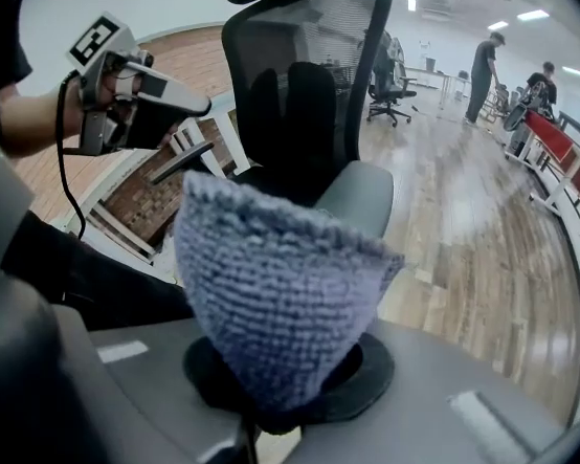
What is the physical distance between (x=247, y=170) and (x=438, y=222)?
1178 millimetres

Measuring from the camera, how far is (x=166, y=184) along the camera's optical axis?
1.146 m

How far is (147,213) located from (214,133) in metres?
0.954

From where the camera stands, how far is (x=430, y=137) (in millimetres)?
1345

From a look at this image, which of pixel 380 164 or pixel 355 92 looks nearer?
pixel 355 92

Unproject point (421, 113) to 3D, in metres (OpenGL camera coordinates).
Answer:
(2.228, 1.991, -1.794)

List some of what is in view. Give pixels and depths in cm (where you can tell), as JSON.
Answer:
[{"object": "floor", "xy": [473, 200]}, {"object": "chair", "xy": [302, 86], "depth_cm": 30.4}, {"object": "close cloth", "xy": [270, 294]}]

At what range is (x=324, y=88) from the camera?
279 mm

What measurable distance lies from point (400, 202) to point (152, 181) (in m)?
1.325

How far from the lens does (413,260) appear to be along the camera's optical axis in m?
0.724

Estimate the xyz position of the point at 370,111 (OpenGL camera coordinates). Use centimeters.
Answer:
(122.9, 184.5, -189.9)

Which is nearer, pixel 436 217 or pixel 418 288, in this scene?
pixel 418 288

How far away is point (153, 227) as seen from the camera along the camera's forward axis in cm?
117.1

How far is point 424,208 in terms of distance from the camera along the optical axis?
2.885 ft

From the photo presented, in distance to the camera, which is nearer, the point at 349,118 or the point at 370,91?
the point at 349,118

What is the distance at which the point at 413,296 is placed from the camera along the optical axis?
0.625m

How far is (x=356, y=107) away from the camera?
0.264 metres

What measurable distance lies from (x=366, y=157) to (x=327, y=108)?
1248 millimetres
